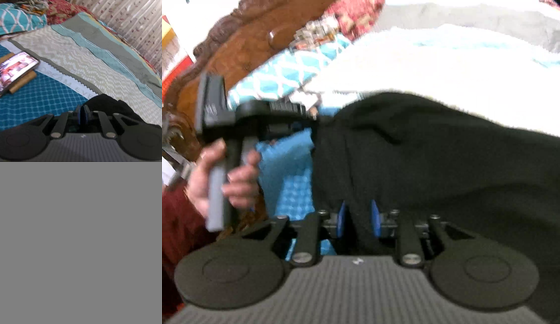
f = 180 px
Say which is more distant from the camera: the spot at (x=403, y=86) or the spot at (x=281, y=64).
spot at (x=281, y=64)
Say which is more distant from the camera: the spot at (x=480, y=91) or the carved wooden headboard near (x=236, y=55).
carved wooden headboard near (x=236, y=55)
Say which is more distant from the camera: the spot at (x=445, y=49) or the spot at (x=457, y=230).
spot at (x=445, y=49)
